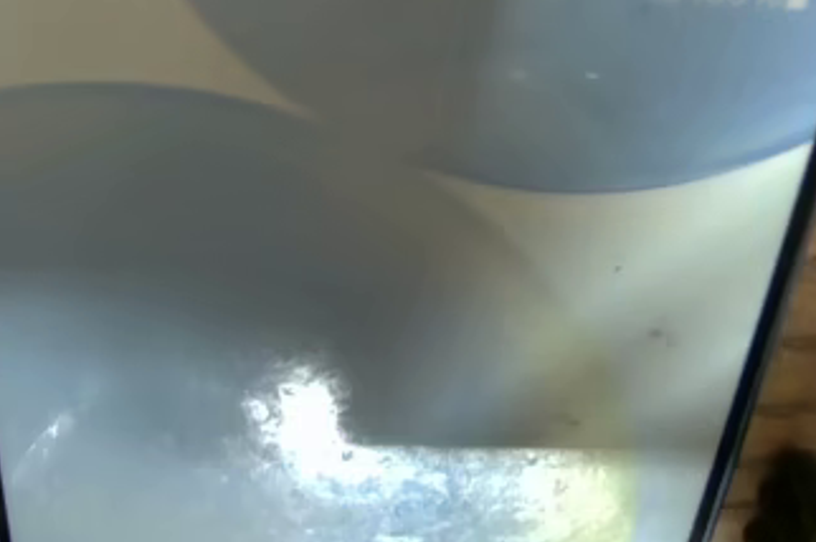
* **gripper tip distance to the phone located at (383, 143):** 4.7 cm.
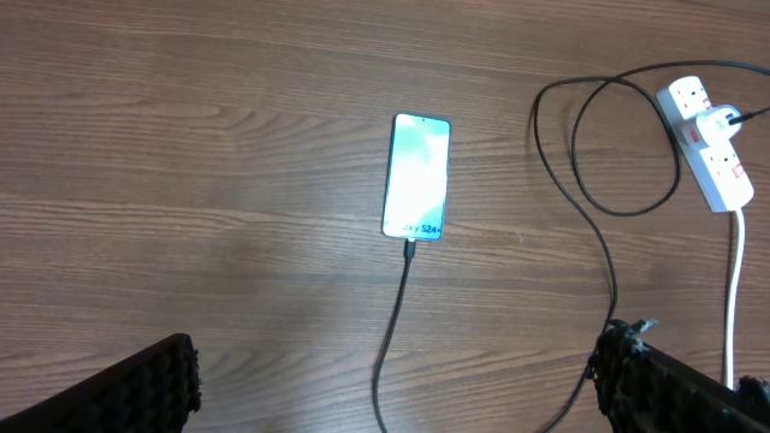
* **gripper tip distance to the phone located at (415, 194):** 40.1 cm.
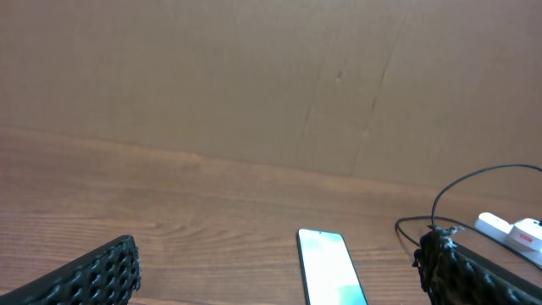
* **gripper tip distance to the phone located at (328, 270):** 30.8 cm.
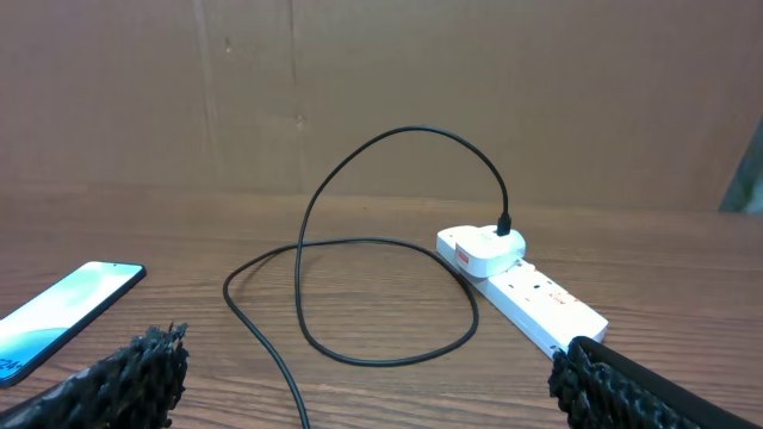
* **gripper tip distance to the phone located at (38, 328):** 39.7 cm.
